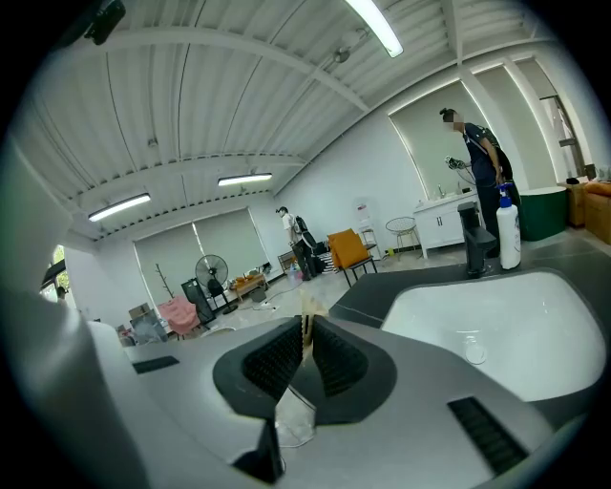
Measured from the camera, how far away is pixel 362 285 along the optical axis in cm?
55.5

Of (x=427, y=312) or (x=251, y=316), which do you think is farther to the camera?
(x=251, y=316)

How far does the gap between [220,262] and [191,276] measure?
120.2 centimetres

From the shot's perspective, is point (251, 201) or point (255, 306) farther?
point (251, 201)

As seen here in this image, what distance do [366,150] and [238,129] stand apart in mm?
2408

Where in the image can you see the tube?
[306, 329]

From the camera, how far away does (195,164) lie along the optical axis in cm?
194.4

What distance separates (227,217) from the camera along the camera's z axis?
418.1 centimetres

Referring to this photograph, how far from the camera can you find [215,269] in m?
3.185

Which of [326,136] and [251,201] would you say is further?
[251,201]

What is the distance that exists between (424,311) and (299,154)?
395.3cm

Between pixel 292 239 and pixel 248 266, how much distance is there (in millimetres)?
2025

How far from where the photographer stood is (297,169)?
3.787m

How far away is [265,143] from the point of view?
242.0 cm

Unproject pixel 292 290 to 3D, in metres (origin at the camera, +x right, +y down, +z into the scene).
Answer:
(-0.348, 1.015, 3.116)

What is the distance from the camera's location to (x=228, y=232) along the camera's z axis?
415.0cm

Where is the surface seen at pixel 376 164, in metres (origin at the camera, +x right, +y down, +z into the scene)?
(1.354, -1.598, 2.489)

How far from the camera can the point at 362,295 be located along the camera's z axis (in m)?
0.487
